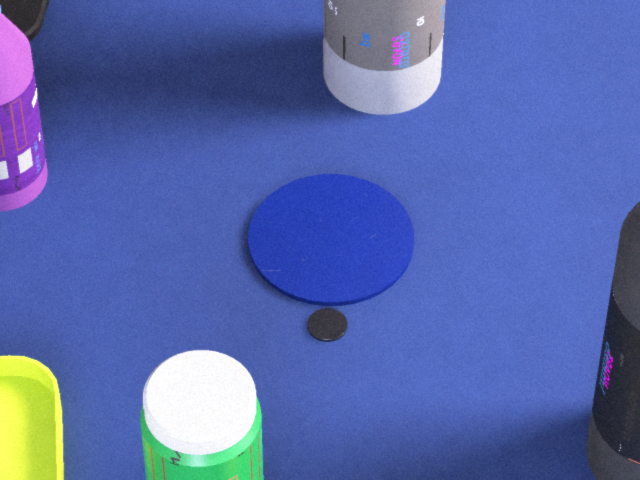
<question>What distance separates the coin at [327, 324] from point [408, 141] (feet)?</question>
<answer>~0.5 ft.</answer>
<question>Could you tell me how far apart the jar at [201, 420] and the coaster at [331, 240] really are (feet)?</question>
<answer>~0.9 ft.</answer>
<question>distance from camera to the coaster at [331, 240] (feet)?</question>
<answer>~4.6 ft.</answer>
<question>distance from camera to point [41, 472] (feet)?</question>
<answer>~4.2 ft.</answer>
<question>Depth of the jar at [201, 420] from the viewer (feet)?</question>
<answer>~3.7 ft.</answer>
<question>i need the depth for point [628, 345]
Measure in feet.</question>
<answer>~3.9 ft.</answer>
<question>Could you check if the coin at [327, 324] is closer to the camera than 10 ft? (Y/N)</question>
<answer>Y.</answer>
